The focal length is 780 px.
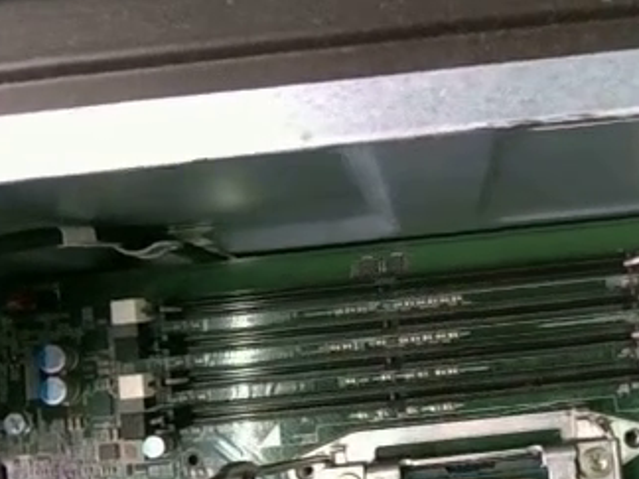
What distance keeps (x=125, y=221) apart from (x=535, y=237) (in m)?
0.109

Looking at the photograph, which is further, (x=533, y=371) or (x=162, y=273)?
(x=162, y=273)

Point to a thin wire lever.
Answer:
(271,466)

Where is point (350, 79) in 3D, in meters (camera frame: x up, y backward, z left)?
(0.016, -0.079, -0.003)

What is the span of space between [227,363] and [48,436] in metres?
0.057

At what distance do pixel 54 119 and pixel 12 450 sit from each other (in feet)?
0.593

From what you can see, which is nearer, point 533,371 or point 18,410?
point 533,371

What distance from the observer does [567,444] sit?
0.675 ft

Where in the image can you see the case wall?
(436,121)

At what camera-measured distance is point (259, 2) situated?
80 mm

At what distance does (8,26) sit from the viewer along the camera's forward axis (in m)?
0.084

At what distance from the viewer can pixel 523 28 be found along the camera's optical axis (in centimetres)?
7.7

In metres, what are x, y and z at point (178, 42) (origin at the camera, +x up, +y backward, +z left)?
(0.019, -0.081, 0.014)

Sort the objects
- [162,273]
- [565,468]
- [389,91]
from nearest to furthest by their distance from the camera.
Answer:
[389,91] → [565,468] → [162,273]

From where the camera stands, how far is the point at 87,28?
3.26 inches

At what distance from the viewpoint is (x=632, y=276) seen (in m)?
0.210

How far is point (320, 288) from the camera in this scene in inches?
8.91

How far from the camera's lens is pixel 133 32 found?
0.082 meters
